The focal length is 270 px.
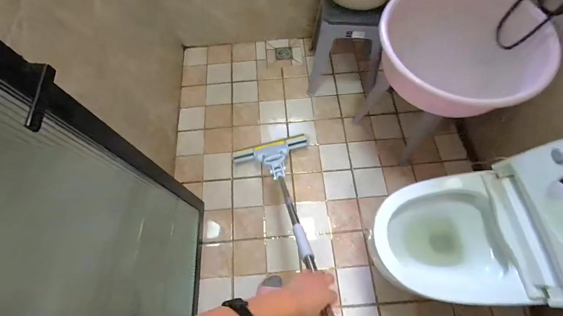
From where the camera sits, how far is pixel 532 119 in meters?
1.051

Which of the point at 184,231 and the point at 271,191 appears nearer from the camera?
the point at 184,231

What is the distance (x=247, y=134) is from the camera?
4.800 feet

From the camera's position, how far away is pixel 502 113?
113.6 centimetres

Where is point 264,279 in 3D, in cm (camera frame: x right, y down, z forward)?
(-7.4, 52.8, 119.0)

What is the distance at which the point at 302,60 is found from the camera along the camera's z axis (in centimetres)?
163.7

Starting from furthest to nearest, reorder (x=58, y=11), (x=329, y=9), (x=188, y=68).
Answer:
1. (x=188, y=68)
2. (x=329, y=9)
3. (x=58, y=11)

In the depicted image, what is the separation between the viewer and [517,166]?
0.809 m

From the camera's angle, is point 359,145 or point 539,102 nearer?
point 539,102

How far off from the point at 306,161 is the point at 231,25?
0.870 meters

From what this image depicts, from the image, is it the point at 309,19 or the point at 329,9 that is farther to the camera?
the point at 309,19

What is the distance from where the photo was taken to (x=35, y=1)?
666 millimetres

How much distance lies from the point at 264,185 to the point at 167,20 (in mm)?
877

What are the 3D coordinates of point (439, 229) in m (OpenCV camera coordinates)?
(0.584, 0.265, 1.018)

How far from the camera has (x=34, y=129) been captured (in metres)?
0.404

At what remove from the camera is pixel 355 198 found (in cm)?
129.9

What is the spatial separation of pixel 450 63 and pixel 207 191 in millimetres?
1188

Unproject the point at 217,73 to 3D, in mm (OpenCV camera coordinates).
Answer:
(-376, -496, 1610)

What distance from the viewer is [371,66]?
1.348 meters

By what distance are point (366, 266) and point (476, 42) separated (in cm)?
98.4

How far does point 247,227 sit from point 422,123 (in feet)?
3.136

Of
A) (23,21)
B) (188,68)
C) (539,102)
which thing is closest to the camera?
(23,21)

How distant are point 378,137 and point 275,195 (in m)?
0.614
